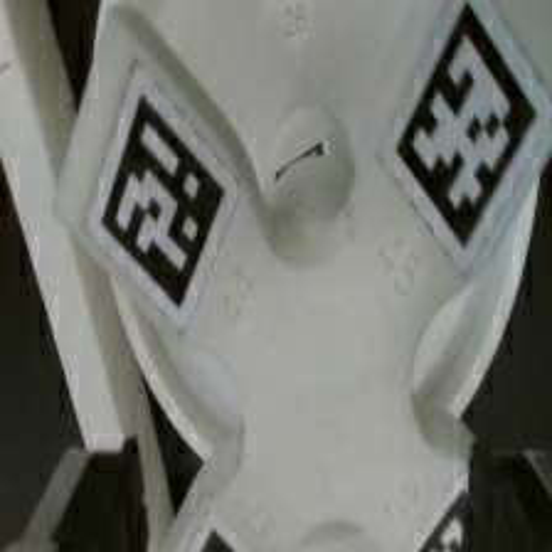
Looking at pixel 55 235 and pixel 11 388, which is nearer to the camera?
pixel 55 235

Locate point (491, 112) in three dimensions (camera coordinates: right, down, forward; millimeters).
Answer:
(43, -18, 79)

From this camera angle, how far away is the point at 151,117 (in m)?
0.08

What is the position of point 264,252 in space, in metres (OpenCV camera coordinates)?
(-0.003, -0.002, 0.088)

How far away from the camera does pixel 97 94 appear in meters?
0.08

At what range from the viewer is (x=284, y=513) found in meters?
0.10

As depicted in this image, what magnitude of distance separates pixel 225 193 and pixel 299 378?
30mm

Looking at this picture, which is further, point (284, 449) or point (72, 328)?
point (72, 328)

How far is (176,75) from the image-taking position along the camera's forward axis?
0.09 m

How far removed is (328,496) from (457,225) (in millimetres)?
49

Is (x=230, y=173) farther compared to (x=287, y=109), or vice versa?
(x=287, y=109)

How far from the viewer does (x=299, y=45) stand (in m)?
0.18

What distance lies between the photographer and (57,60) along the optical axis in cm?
18.1

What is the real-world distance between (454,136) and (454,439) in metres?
0.04

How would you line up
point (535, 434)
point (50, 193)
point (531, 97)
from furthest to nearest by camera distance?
1. point (535, 434)
2. point (50, 193)
3. point (531, 97)

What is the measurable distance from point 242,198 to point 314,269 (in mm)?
18

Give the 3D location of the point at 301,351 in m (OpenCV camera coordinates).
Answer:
(0.005, 0.011, 0.091)

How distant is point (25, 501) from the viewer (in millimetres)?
246

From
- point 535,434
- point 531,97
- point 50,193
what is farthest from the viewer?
point 535,434

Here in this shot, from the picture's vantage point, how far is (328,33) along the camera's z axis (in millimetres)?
176

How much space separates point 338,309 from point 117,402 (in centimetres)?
14.8

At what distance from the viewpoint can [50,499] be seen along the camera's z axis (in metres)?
0.07
